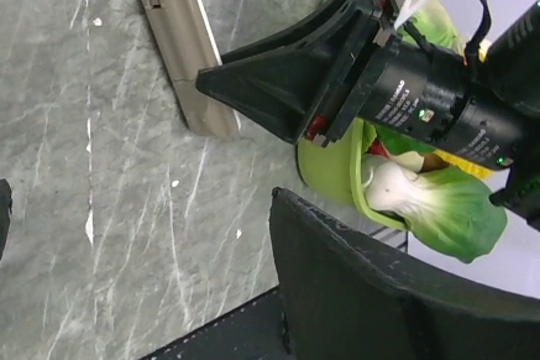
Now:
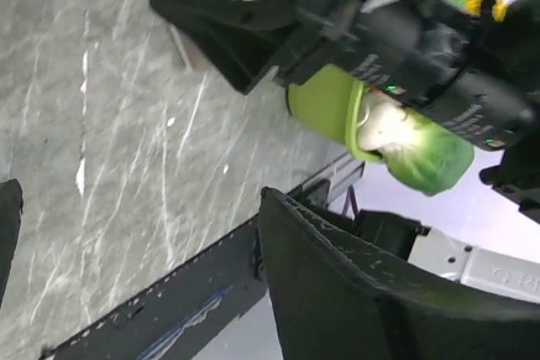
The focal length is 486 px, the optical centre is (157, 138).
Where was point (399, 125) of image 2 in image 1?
[409, 185]
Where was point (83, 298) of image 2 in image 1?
[98, 347]
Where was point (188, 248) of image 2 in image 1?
[206, 310]
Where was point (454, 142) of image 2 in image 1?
[476, 202]
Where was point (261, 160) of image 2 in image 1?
hidden
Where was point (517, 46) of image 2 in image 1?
moved
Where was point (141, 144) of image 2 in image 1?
[147, 201]
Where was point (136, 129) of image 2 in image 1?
[141, 187]
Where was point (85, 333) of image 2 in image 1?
out of view
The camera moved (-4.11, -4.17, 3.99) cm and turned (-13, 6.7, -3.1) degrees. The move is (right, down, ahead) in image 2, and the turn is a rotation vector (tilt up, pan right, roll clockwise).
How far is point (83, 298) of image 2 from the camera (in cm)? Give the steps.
Same point in image 1: (98, 347)
Lens distortion: small
Without the rotation = (98, 347) rotated by (13, -6.7, 3.1) degrees = (37, 224)
Disparity in y = 224 - 298 = -74 px
Pixels from centre = 224 - 138 = 86 px
Depth = (focal length × move down - pixels from centre × move ahead) / disparity = (486 × (-4.17) - 86 × 3.99) / (-74) = (-2026.62 - 343.14) / (-74) = -2369.76 / (-74) = 32.0 cm
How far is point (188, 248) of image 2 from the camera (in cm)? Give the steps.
Same point in image 1: (206, 310)
Lens distortion: small
Without the rotation = (206, 310) rotated by (13, -6.7, 3.1) degrees = (142, 194)
Disparity in y = 194 - 248 = -54 px
Pixels from centre = 194 - 138 = 56 px
Depth = (focal length × move down - pixels from centre × move ahead) / disparity = (486 × (-4.17) - 56 × 3.99) / (-54) = (-2026.62 - 223.44) / (-54) = -2250.06 / (-54) = 41.7 cm
